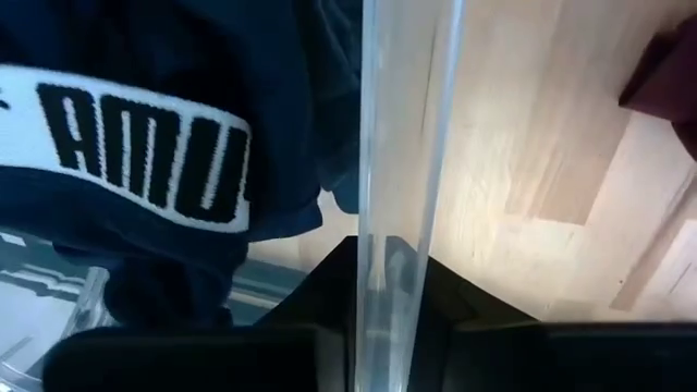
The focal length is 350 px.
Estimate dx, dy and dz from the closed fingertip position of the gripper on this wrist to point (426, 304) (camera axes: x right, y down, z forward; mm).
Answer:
(5, 3, -39)

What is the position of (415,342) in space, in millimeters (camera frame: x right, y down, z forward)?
(15, 32, 78)

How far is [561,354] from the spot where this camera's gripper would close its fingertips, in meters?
0.075

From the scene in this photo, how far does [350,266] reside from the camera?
0.083m

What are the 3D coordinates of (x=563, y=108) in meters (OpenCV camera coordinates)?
(0.109, -0.044, 0.176)

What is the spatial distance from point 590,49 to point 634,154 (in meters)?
0.059

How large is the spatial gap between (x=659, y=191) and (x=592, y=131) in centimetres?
4.9

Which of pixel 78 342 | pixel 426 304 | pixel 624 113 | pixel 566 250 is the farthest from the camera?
pixel 566 250

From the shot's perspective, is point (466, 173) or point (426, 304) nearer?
point (426, 304)

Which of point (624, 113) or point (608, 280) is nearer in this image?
point (624, 113)

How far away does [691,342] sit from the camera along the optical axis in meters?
0.035

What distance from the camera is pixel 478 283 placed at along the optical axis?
0.801 feet

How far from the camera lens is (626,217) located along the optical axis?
19.3 centimetres

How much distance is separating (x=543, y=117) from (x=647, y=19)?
0.054 metres

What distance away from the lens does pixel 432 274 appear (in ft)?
0.251

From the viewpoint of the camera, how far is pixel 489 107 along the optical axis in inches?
7.29

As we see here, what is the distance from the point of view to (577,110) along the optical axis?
17.4cm

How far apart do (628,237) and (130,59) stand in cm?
25.1

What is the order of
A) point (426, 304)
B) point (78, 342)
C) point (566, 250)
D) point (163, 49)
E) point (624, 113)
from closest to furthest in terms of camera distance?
point (78, 342) < point (426, 304) < point (163, 49) < point (624, 113) < point (566, 250)

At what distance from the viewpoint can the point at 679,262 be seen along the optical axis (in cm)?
19.7

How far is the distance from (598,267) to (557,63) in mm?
127

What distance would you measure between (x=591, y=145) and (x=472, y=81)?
70mm

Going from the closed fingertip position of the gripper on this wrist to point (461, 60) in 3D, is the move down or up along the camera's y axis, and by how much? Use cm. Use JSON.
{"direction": "up", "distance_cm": 8.8}

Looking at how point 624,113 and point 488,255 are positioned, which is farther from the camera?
point 488,255

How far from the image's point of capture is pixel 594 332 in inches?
1.37

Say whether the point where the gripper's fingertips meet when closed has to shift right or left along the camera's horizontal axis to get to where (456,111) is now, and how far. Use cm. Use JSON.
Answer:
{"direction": "right", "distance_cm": 4.9}

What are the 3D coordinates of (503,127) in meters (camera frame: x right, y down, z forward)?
(0.084, -0.037, 0.189)
